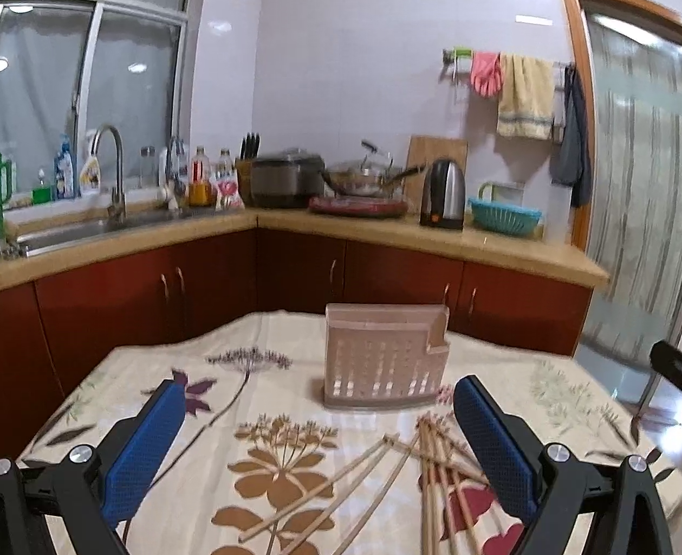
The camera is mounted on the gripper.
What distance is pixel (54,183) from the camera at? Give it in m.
Roughly 0.880 m.
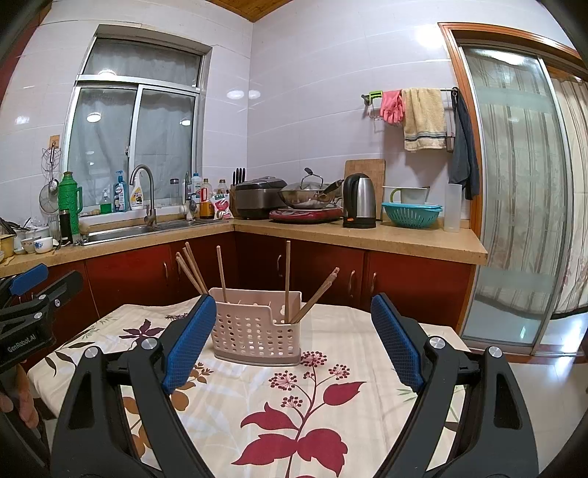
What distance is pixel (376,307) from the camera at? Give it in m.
Roughly 0.108 m.
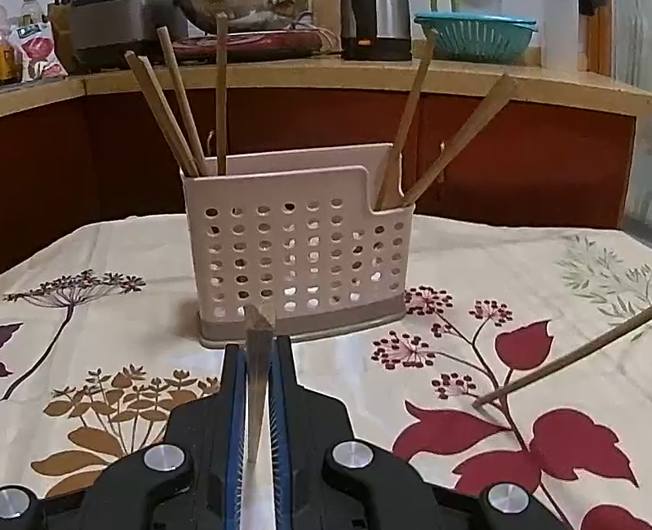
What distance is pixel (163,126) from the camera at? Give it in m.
Roughly 0.313 m.
